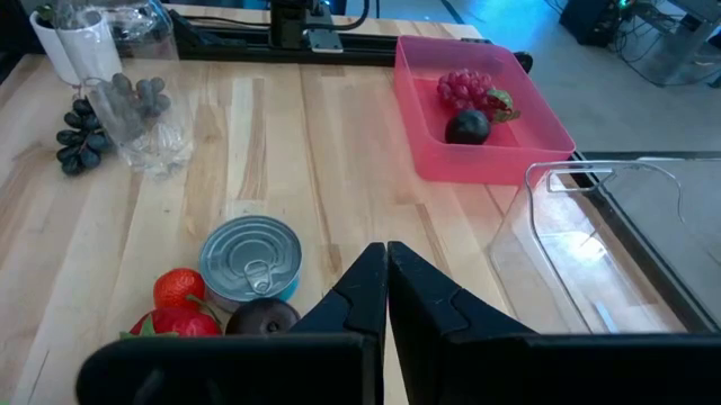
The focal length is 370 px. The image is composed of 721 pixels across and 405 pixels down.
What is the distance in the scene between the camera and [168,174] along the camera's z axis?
15.74 inches

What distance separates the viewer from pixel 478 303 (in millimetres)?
69

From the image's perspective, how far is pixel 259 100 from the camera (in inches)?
20.05

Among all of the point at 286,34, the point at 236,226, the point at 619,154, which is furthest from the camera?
the point at 619,154

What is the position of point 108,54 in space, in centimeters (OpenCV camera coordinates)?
(-20.6, -11.9, 29.9)

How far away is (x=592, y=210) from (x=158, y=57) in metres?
0.512

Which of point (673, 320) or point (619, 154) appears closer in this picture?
point (673, 320)

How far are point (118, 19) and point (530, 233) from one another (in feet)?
1.468

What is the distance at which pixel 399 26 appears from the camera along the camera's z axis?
0.730 m

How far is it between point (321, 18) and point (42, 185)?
47.5 cm

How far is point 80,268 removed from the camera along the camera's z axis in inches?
12.45

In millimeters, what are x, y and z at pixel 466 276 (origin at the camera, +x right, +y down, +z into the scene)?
(109, 78, 370)

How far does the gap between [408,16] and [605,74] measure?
1.545 meters

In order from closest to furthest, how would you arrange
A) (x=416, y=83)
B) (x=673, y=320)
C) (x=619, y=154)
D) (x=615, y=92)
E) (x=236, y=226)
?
(x=236, y=226)
(x=673, y=320)
(x=416, y=83)
(x=619, y=154)
(x=615, y=92)

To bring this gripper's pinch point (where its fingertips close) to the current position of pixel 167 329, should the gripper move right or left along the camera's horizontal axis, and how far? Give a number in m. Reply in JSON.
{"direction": "left", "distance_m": 0.135}

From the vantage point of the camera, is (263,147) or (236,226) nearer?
(236,226)

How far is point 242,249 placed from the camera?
0.319m

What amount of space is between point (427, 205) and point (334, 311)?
0.370 metres

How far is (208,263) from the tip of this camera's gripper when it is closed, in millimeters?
239

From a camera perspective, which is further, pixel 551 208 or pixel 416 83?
pixel 416 83

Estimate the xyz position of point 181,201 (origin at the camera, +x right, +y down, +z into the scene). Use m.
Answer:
(-0.183, 0.003, 0.378)

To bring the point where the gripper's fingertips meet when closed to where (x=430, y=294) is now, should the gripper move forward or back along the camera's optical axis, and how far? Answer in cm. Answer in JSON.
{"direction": "back", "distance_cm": 3.7}

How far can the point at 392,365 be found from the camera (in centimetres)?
30.3

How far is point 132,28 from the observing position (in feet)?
0.963

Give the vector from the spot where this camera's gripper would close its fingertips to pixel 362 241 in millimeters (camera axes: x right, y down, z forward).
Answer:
(-7, 25, 270)

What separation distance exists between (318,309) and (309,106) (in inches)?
18.88

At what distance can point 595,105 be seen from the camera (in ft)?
7.776
